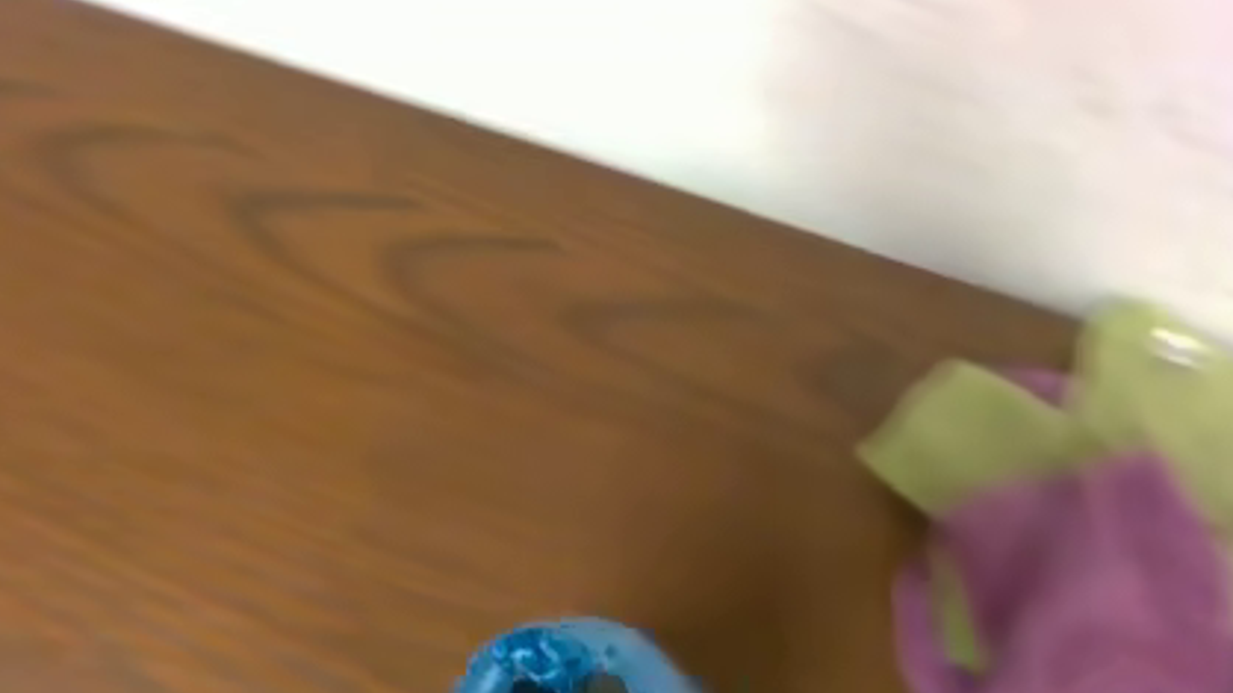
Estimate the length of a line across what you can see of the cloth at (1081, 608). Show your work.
Physical span ≈ 15.6 cm
Edge pixels: (901, 651), (1231, 573)
Span in the image = √((1231 - 901)² + (651 - 573)²) = 339 px
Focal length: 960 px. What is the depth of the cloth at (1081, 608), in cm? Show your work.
Depth = focal length × physical span / span in the image = 960 × 15.6 / 339 = 44.2 cm
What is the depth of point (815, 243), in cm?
56.0
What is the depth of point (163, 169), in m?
0.533
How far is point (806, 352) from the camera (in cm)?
52.8
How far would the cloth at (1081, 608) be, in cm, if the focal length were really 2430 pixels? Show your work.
Depth = focal length × physical span / span in the image = 2430 × 15.6 / 339 = 111.8 cm
